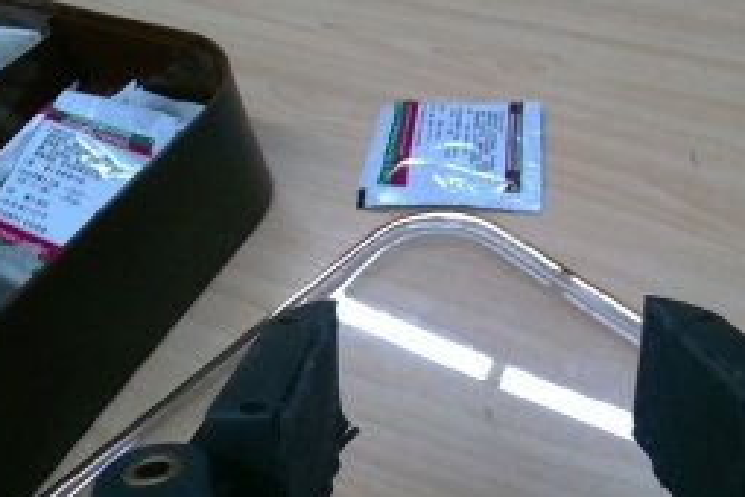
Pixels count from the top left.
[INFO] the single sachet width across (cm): 8
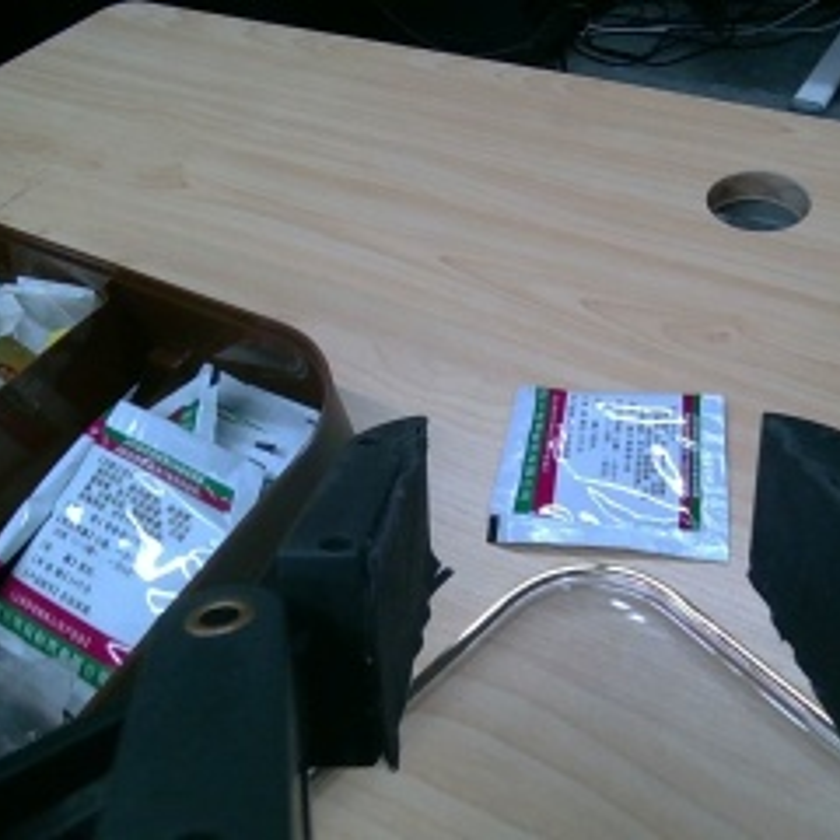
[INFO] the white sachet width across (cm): 8
